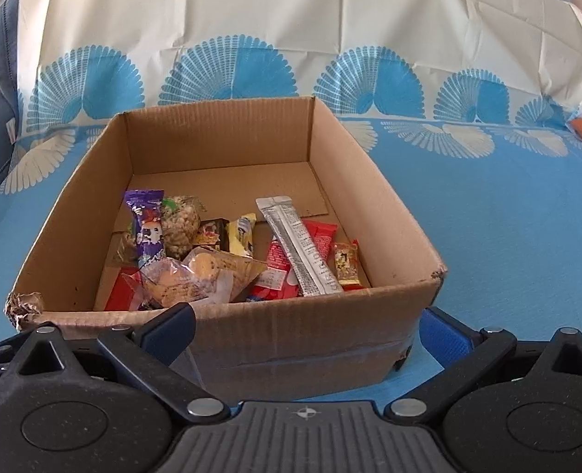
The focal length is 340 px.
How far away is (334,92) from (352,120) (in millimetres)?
69

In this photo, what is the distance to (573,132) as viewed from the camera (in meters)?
0.79

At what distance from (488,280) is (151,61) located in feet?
2.20

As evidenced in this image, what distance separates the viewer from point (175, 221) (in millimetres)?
331

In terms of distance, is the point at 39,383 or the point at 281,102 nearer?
the point at 39,383

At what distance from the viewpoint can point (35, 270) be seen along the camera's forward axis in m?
0.20

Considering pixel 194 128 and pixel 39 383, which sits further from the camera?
pixel 194 128

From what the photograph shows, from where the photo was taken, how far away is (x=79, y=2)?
1.571ft

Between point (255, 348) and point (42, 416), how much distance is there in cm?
15.9

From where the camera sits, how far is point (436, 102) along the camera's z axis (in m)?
0.73

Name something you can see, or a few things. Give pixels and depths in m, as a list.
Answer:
- open cardboard box (311, 332): 0.200 m
- sofa (519, 230): 0.442 m

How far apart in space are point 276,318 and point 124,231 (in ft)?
0.91

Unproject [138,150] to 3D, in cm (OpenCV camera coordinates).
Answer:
(-22.2, -12.2, 45.4)

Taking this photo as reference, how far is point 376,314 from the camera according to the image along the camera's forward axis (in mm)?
201

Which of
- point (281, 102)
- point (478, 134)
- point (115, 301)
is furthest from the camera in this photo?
point (478, 134)

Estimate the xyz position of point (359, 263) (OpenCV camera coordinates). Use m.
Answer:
(0.069, 0.027, 0.343)

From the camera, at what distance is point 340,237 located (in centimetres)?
37.7

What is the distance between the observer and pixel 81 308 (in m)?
0.28
